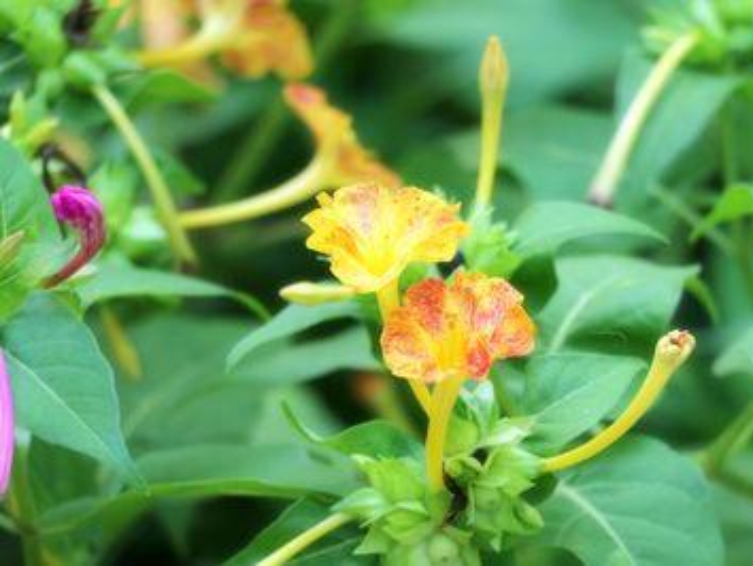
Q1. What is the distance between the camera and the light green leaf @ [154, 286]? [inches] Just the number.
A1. 19.1

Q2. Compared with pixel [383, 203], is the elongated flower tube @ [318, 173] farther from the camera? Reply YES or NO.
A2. YES

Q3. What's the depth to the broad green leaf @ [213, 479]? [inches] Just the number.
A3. 18.5

